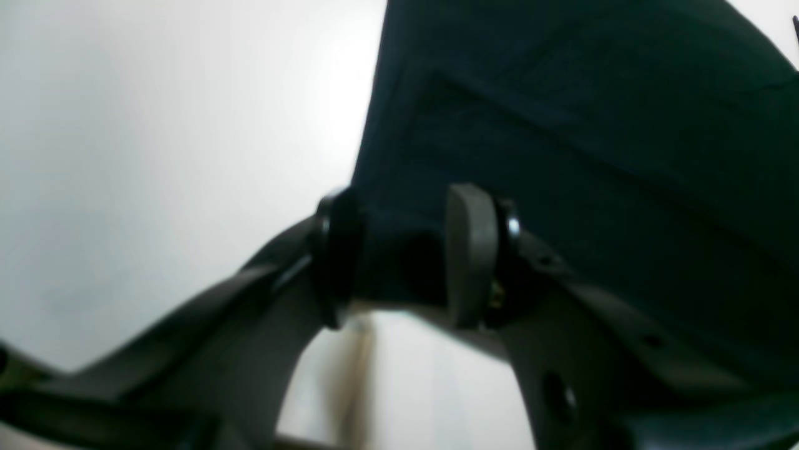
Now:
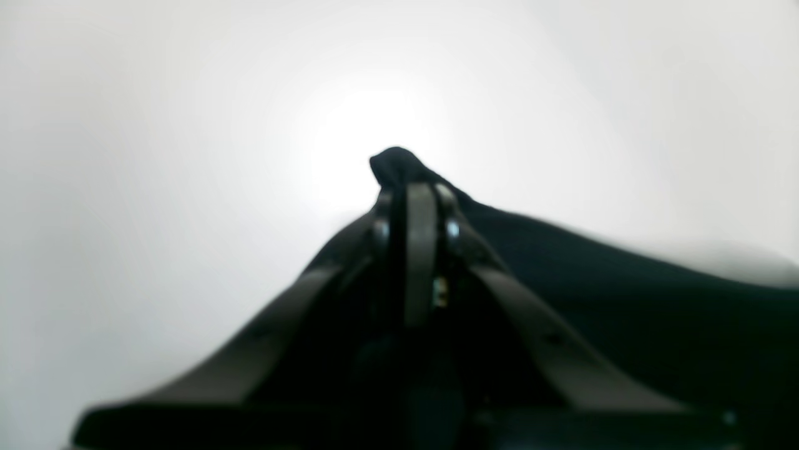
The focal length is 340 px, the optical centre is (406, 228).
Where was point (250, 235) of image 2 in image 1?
out of view
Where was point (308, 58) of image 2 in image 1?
out of view
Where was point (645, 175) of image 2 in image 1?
out of view
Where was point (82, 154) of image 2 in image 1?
out of view
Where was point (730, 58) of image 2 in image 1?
out of view
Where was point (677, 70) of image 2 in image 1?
out of view
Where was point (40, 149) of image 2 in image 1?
out of view
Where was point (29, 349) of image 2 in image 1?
out of view
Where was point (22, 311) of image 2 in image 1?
out of view
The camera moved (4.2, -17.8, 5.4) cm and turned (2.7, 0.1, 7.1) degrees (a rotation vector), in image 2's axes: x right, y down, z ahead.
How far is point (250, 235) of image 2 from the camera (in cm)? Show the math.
In image 1: out of view, so can't triangulate
Depth by eye ≈ 16.5 cm
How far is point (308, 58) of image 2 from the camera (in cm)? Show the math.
In image 1: out of view, so can't triangulate
Depth by eye ≈ 18.0 cm
